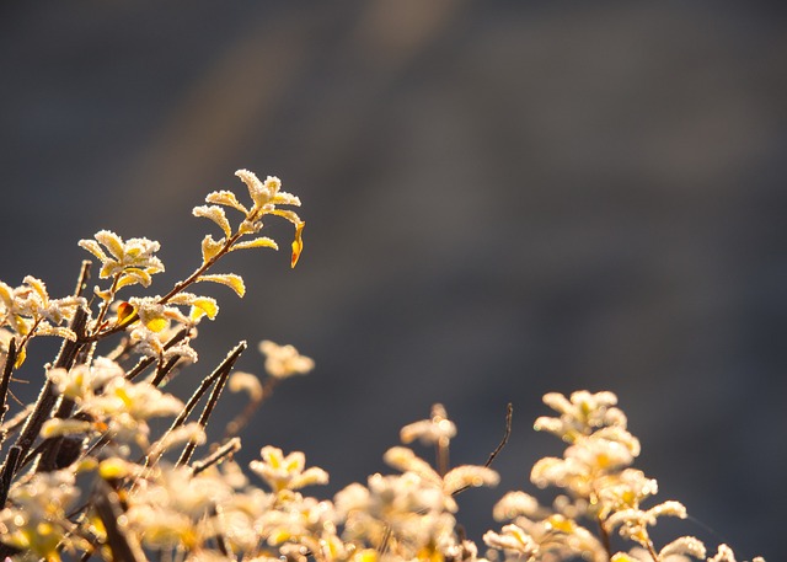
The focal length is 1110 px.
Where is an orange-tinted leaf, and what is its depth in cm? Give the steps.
Pixel: (298, 242)
Opposite edges: (294, 266), (301, 221)
Size in pixels = √((301 − 294)² + (266 − 221)²) = 46 px
Actual size ≈ 1.3 cm
Depth = focal length × actual size ÷ size in pixels = 1110 × 1.3 ÷ 46 = 31.4 cm
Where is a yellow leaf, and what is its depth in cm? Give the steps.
Pixel: (226, 282)
Opposite edges: (198, 277), (245, 287)
Size in pixels = √((245 − 198)² + (287 − 277)²) = 48 px
Actual size ≈ 1.4 cm
Depth = focal length × actual size ÷ size in pixels = 1110 × 1.4 ÷ 48 = 32.4 cm
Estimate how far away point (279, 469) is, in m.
0.269
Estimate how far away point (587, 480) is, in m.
0.242
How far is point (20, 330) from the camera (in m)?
0.280
